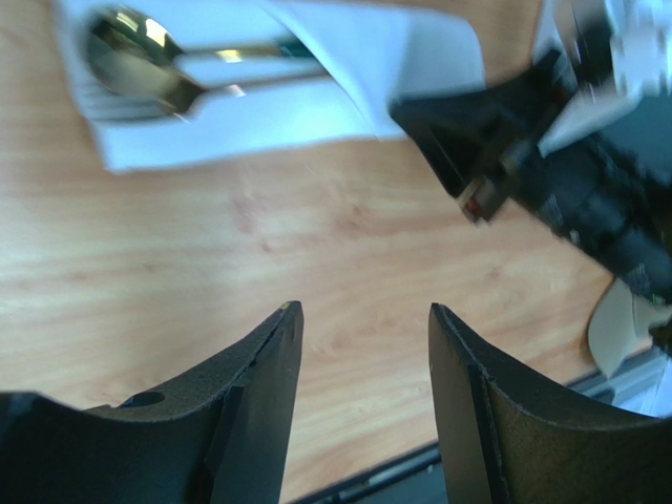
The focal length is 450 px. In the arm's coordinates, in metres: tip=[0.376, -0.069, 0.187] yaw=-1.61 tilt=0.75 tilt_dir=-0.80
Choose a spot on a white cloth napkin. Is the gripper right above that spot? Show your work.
White cloth napkin: pixel (394, 51)
Where the gripper would land: (214, 200)
Offset right in the image ≈ 0.121 m
Offset up in the image ≈ 0.093 m
Image right, in the arm's axes = (cos(yaw), sin(yaw)) = (cos(-1.61), sin(-1.61)) = (-0.039, -0.999)
Image up, in the arm's axes = (-sin(yaw), cos(yaw)) = (0.999, -0.039)
Move = offset right × image right + offset up × image up = 0.121 × (-0.039, -0.999) + 0.093 × (0.999, -0.039) = (0.088, -0.125) m
Goal = tip + move = (0.376, -0.069) + (0.088, -0.125) = (0.464, -0.194) m
Length of the move = √(0.088² + (-0.125)²) = 0.153 m
Lined up (within 0.02 m)? 0.153 ≥ 0.02, so no
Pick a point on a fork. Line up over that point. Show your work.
Fork: pixel (107, 107)
Where the gripper would land: (214, 200)
Offset right in the image ≈ -0.053 m
Offset up in the image ≈ 0.059 m
Image right, in the arm's axes = (cos(yaw), sin(yaw)) = (cos(-1.61), sin(-1.61)) = (-0.039, -0.999)
Image up, in the arm's axes = (-sin(yaw), cos(yaw)) = (0.999, -0.039)
Move = offset right × image right + offset up × image up = -0.053 × (-0.039, -0.999) + 0.059 × (0.999, -0.039) = (0.061, 0.051) m
Goal = tip + move = (0.376, -0.069) + (0.061, 0.051) = (0.437, -0.018) m
Length of the move = √(0.061² + 0.051²) = 0.080 m
Lined up before the move (within 0.02 m)? 0.080 ≥ 0.02, so no
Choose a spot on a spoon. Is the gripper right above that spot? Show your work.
Spoon: pixel (132, 51)
Where the gripper would land: (214, 200)
Offset right in the image ≈ -0.038 m
Offset up in the image ≈ 0.086 m
Image right, in the arm's axes = (cos(yaw), sin(yaw)) = (cos(-1.61), sin(-1.61)) = (-0.039, -0.999)
Image up, in the arm's axes = (-sin(yaw), cos(yaw)) = (0.999, -0.039)
Move = offset right × image right + offset up × image up = -0.038 × (-0.039, -0.999) + 0.086 × (0.999, -0.039) = (0.087, 0.035) m
Goal = tip + move = (0.376, -0.069) + (0.087, 0.035) = (0.463, -0.034) m
Length of the move = √(0.087² + 0.035²) = 0.094 m
Lined up (within 0.02 m)? 0.094 ≥ 0.02, so no
